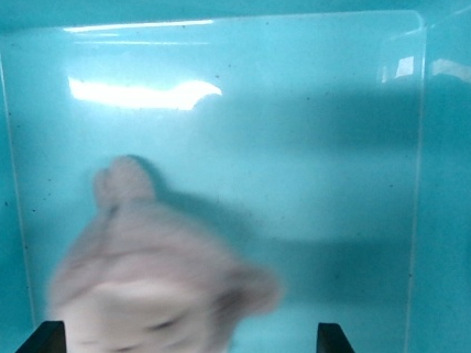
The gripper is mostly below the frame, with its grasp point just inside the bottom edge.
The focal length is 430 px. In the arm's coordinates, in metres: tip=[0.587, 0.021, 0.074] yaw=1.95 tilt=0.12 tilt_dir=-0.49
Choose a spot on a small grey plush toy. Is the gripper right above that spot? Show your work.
Small grey plush toy: at (152, 296)
Spot straight below the gripper: (202, 306)
Gap right in the image ≈ -0.022 m
Gap up in the image ≈ 0.008 m
Image right, in the arm's axes = (cos(yaw), sin(yaw)) = (cos(1.95), sin(1.95)) = (-0.370, 0.929)
Image up, in the arm's axes = (-sin(yaw), cos(yaw)) = (-0.929, -0.370)
Move = gap right × image right + gap up × image up = -0.022 × (-0.370, 0.929) + 0.008 × (-0.929, -0.370) = (0.001, -0.023) m
Target = tip + move = (0.587, 0.021) + (0.001, -0.023) = (0.588, -0.002) m
Distance to move = √(0.001² + (-0.023)²) = 0.023 m
Lined up (within 0.02 m)? 0.023 ≥ 0.02, so no
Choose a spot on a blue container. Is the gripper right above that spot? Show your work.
Blue container: at (338, 88)
Spot straight below the gripper: (202, 306)
Gap right in the image ≈ 0.067 m
Gap up in the image ≈ 0.100 m
Image right, in the arm's axes = (cos(yaw), sin(yaw)) = (cos(1.95), sin(1.95)) = (-0.370, 0.929)
Image up, in the arm's axes = (-sin(yaw), cos(yaw)) = (-0.929, -0.370)
Move = gap right × image right + gap up × image up = 0.067 × (-0.370, 0.929) + 0.100 × (-0.929, -0.370) = (-0.118, 0.025) m
Target = tip + move = (0.587, 0.021) + (-0.118, 0.025) = (0.469, 0.046) m
Distance to move = √((-0.118)² + 0.025²) = 0.121 m
Lined up (within 0.02 m)? 0.121 ≥ 0.02, so no
